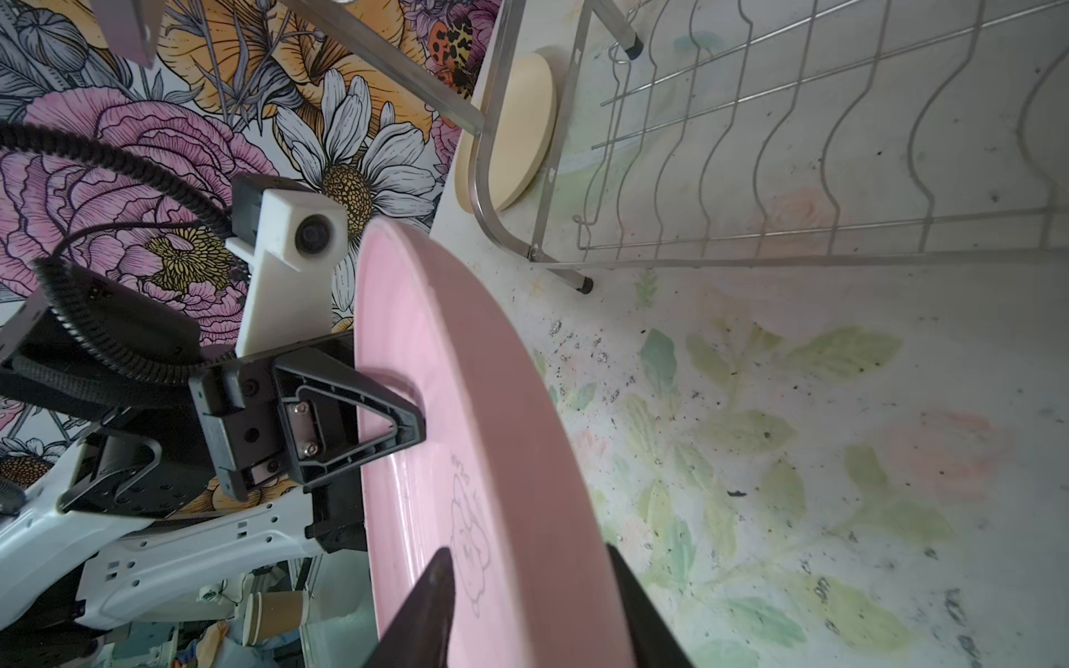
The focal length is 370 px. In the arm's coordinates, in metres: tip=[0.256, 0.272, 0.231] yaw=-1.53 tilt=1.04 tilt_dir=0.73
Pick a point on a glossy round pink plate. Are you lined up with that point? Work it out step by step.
Glossy round pink plate: at (484, 492)
Going straight down, the gripper lands at: (772, 502)
Error right in the image ≈ 0.023 m, after correcting for the viewing angle (in raw pixels, the point is left of the landing spot)
Error up in the image ≈ 0.020 m
Image right, in the arm's axes = (cos(yaw), sin(yaw)) = (cos(-1.53), sin(-1.53)) = (0.041, -0.999)
Image up, in the arm's axes = (-sin(yaw), cos(yaw)) = (0.999, 0.041)
Move = error right · image right + error up · image up = 0.023 · (0.041, -0.999) + 0.020 · (0.999, 0.041) = (0.021, -0.022) m
New position = tip + move = (0.256, 0.272) + (0.021, -0.022) = (0.277, 0.250) m
Length of the move = √(0.021² + (-0.022)²) = 0.030 m
Lined up (within 0.02 m)? 0.030 ≥ 0.02, so no
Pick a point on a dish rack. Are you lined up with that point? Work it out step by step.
Dish rack: at (799, 131)
Going straight down, the gripper lands at: (772, 502)
Error right in the image ≈ 0.053 m
Error up in the image ≈ 0.230 m
Image right, in the arm's axes = (cos(yaw), sin(yaw)) = (cos(-1.53), sin(-1.53)) = (0.041, -0.999)
Image up, in the arm's axes = (-sin(yaw), cos(yaw)) = (0.999, 0.041)
Move = error right · image right + error up · image up = 0.053 · (0.041, -0.999) + 0.230 · (0.999, 0.041) = (0.232, -0.044) m
New position = tip + move = (0.256, 0.272) + (0.232, -0.044) = (0.488, 0.228) m
Length of the move = √(0.232² + (-0.044)²) = 0.236 m
Lined up (within 0.02 m)? 0.236 ≥ 0.02, so no
